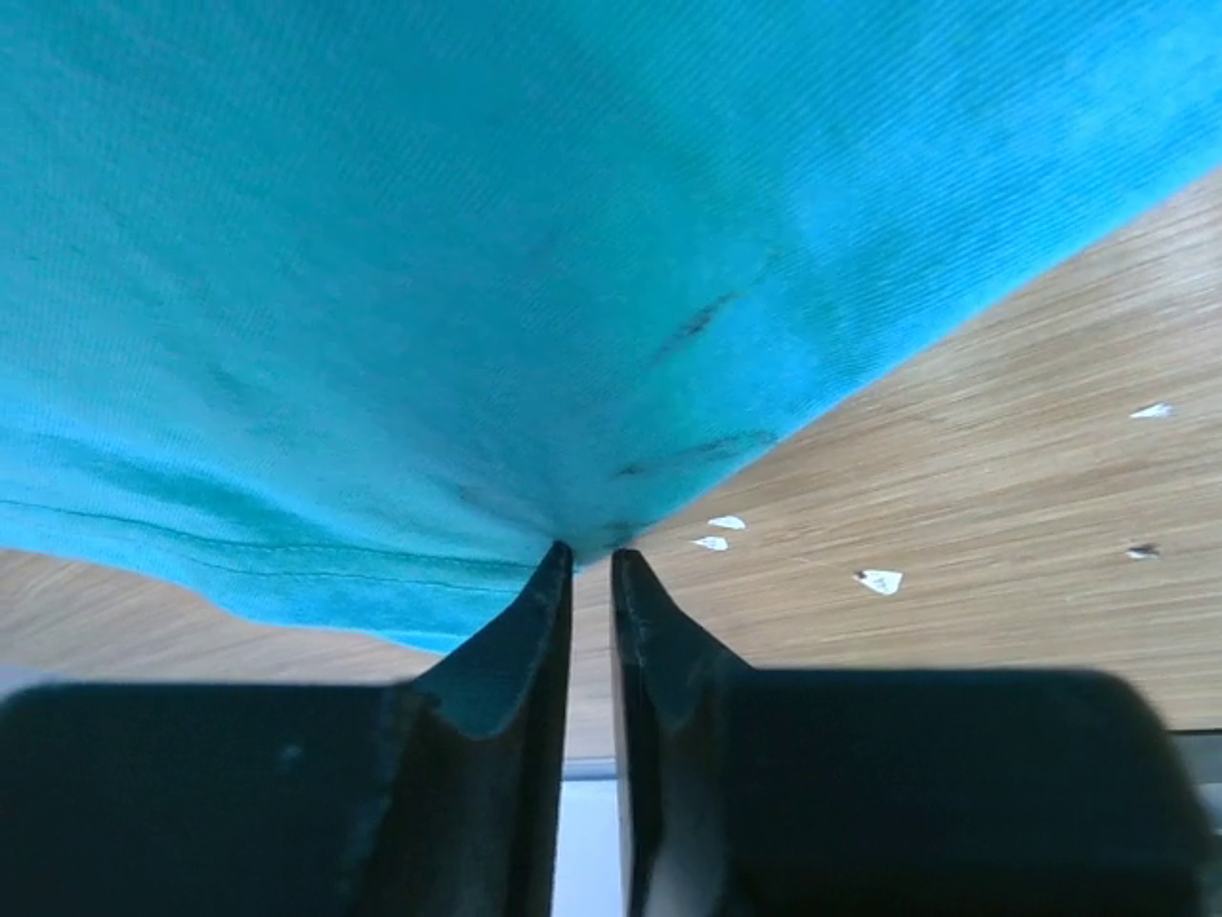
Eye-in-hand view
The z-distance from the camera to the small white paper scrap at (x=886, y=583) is 16 cm.
